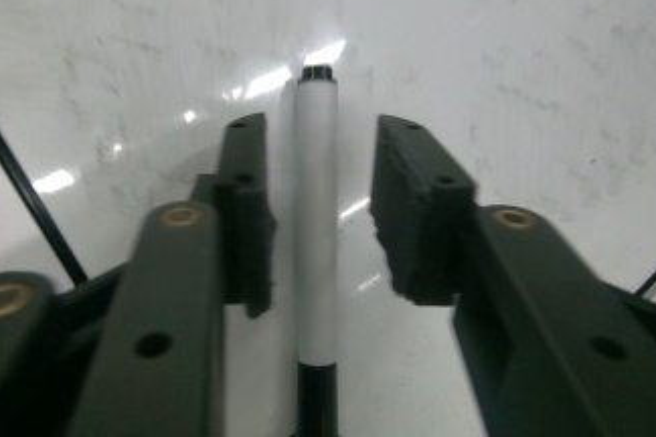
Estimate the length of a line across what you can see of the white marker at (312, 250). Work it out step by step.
Physical size ≈ 1.1 cm
Edges: (294, 250), (335, 250)
Size in the image = 335 − 294 = 41 px
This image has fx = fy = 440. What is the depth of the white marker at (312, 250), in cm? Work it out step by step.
Depth = focal length × physical size / size in the image = 440 × 1.1 / 41 = 11.8 cm
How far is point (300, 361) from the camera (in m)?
0.115
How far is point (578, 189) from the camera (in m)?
0.160
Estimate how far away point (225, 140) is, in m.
0.095
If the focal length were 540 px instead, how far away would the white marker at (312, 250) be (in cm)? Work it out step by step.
Depth = focal length × physical size / size in the image = 540 × 1.1 / 41 = 14.5 cm
